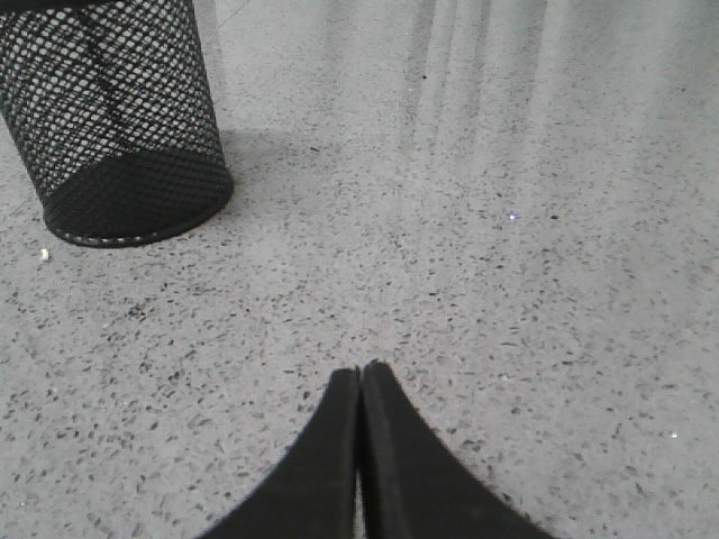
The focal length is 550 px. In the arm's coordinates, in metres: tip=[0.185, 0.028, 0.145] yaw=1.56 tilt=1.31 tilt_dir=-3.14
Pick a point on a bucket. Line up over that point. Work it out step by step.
Bucket: pixel (118, 125)
Going straight down, the gripper lands at: (375, 500)
Gap right in the picture ≈ -0.089 m
Gap up in the picture ≈ 0.123 m
Picture right, in the arm's axes = (cos(yaw), sin(yaw)) = (cos(1.56), sin(1.56)) = (0.011, 1.000)
Picture up, in the arm's axes = (-sin(yaw), cos(yaw)) = (-1.000, 0.011)
Move = gap right · picture right + gap up · picture up = -0.089 · (0.011, 1.000) + 0.123 · (-1.000, 0.011) = (-0.124, -0.088) m
Target = tip + move = (0.185, 0.028) + (-0.124, -0.088) = (0.061, -0.060) m
Distance to move = √((-0.124)² + (-0.088)²) = 0.152 m
Lined up to begin with (within 0.02 m)? 0.152 ≥ 0.02, so no
